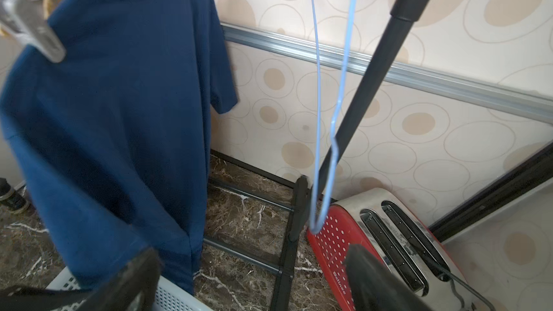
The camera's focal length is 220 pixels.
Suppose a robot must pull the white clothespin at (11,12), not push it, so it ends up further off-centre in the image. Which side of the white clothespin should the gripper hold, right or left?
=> Left.
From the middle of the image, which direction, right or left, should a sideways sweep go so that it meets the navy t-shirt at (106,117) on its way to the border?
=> Left.
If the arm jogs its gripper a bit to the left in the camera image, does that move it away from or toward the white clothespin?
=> Toward.
